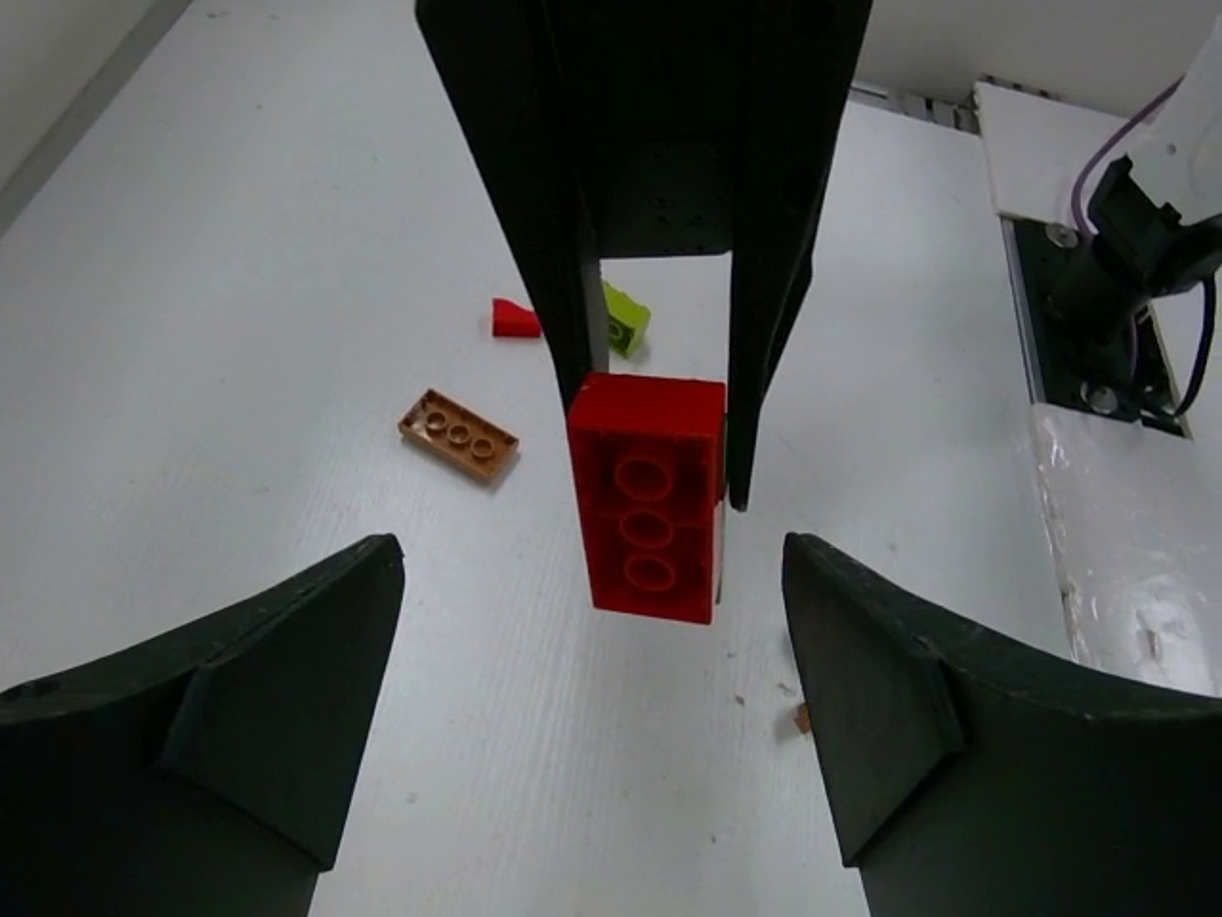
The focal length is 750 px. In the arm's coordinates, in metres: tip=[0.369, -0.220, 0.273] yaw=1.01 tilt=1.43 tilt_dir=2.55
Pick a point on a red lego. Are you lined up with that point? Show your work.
Red lego: pixel (646, 434)
Going straight down, the gripper lands at: (529, 767)
Gap right in the picture ≈ 0.012 m
Gap up in the picture ≈ 0.023 m
Picture right, in the arm's axes = (cos(yaw), sin(yaw)) = (cos(1.01), sin(1.01)) = (0.532, 0.847)
Picture up, in the arm's axes = (-sin(yaw), cos(yaw)) = (-0.847, 0.532)
Move = gap right · picture right + gap up · picture up = 0.012 · (0.532, 0.847) + 0.023 · (-0.847, 0.532) = (-0.013, 0.022) m
Goal = tip + move = (0.369, -0.220) + (-0.013, 0.022) = (0.356, -0.198) m
Distance to move = √((-0.013)² + 0.022²) = 0.026 m
Lined up (within 0.02 m)? 0.026 ≥ 0.02, so no
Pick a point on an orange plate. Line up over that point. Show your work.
Orange plate: pixel (440, 425)
Going straight down, the gripper lands at: (529, 767)
Gap right in the picture ≈ -0.063 m
Gap up in the picture ≈ 0.188 m
Picture right, in the arm's axes = (cos(yaw), sin(yaw)) = (cos(1.01), sin(1.01)) = (0.532, 0.847)
Picture up, in the arm's axes = (-sin(yaw), cos(yaw)) = (-0.847, 0.532)
Move = gap right · picture right + gap up · picture up = -0.063 · (0.532, 0.847) + 0.188 · (-0.847, 0.532) = (-0.193, 0.047) m
Goal = tip + move = (0.369, -0.220) + (-0.193, 0.047) = (0.176, -0.173) m
Distance to move = √((-0.193)² + 0.047²) = 0.199 m
Lined up already (within 0.02 m)? 0.199 ≥ 0.02, so no
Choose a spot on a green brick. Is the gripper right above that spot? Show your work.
Green brick: pixel (625, 314)
Going straight down, the gripper lands at: (529, 767)
Gap right in the picture ≈ 0.046 m
Gap up in the picture ≈ 0.269 m
Picture right, in the arm's axes = (cos(yaw), sin(yaw)) = (cos(1.01), sin(1.01)) = (0.532, 0.847)
Picture up, in the arm's axes = (-sin(yaw), cos(yaw)) = (-0.847, 0.532)
Move = gap right · picture right + gap up · picture up = 0.046 · (0.532, 0.847) + 0.269 · (-0.847, 0.532) = (-0.203, 0.182) m
Goal = tip + move = (0.369, -0.220) + (-0.203, 0.182) = (0.166, -0.038) m
Distance to move = √((-0.203)² + 0.182²) = 0.273 m
Lined up (within 0.02 m)? 0.273 ≥ 0.02, so no
